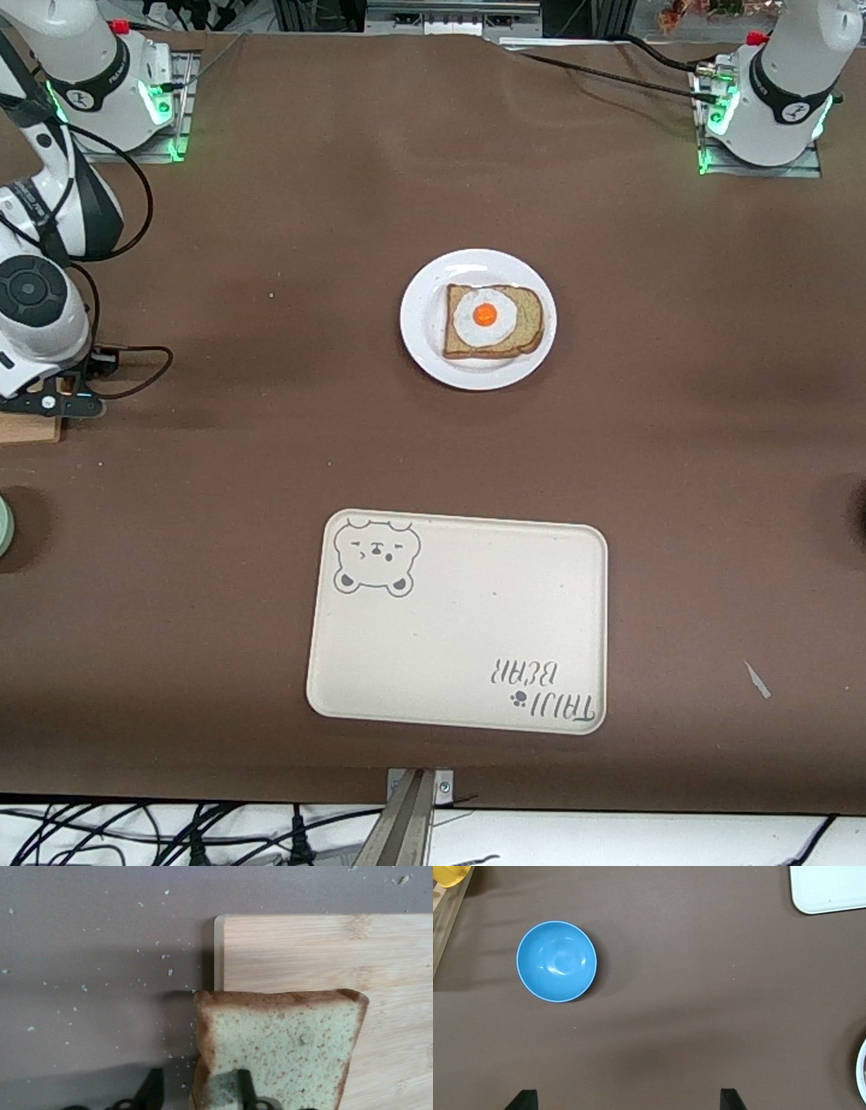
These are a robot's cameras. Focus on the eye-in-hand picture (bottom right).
Query: Forward distance along the approach axis, fingertips to the blue bowl at x=557, y=960, in cm? Reply in plain English.
Result: In the gripper's forward direction, the gap from the tips to the blue bowl at x=557, y=960 measures 39.3 centimetres.
Query: The blue bowl at x=557, y=960 left of the gripper? Write 1 for yes and 0 for no.
Result: 1
